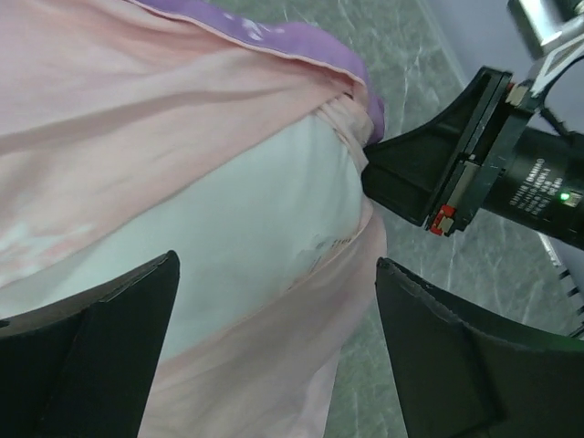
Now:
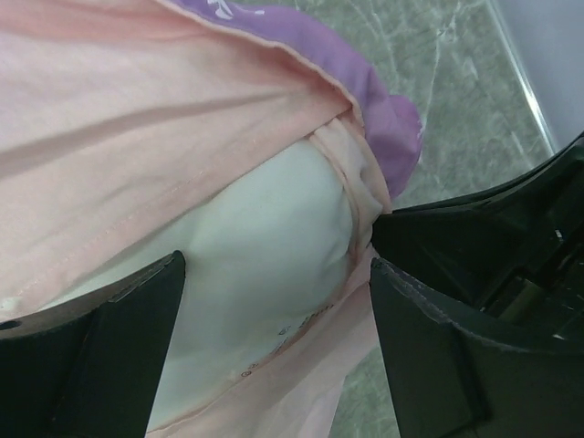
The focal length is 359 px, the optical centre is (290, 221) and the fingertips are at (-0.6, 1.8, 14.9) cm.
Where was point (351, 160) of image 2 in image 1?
[351, 127]
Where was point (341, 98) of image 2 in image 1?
[345, 82]
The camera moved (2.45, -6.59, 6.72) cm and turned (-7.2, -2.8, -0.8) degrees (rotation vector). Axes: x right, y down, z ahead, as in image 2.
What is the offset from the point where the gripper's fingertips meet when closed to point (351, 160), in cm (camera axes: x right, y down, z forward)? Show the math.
Same point in image 1: (351, 127)
Lens distortion: small
Without the rotation = (351, 127) rotated by (7.2, 2.8, 0.8) degrees = (374, 77)
Shift in y = 77 − 160 = -83 px
Pixels from centre = 77 − 221 = -144 px
Depth = (focal length × move down − pixels from centre × move ahead) ÷ shift = (359 × (-6.59) − (-144) × 6.72) ÷ (-83) = (-2365.81 − (-967.68)) ÷ (-83) = -1398.13 ÷ (-83) = 16.8 cm
Right of the camera = (x − centre x) × depth ÷ focal length = (351 − 290) × 16.8 ÷ 359 = 2.9 cm
Down from the camera = (y − centre y) × depth ÷ focal length = (160 − 221) × 16.8 ÷ 359 = -2.9 cm
Offset = (right, down, depth) − fingertips = (2.9, -2.9, 16.8) − (-0.6, 1.8, 14.9) = (3.5, -4.7, 1.9) cm
If I closed now, would that point be between the fingertips? no
